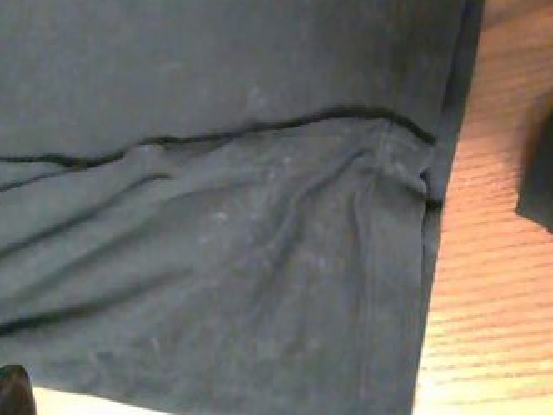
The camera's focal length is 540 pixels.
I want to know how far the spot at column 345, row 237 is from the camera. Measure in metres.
It's 0.243 metres away.

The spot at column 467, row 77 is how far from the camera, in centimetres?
Somewhere near 23.4 centimetres.

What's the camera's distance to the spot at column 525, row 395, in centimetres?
About 22.7 centimetres.

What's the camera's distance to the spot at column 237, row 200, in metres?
Around 0.255 metres.

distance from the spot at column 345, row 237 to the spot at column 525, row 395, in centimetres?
Around 10.2 centimetres, point to point.

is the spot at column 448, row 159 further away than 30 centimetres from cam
no

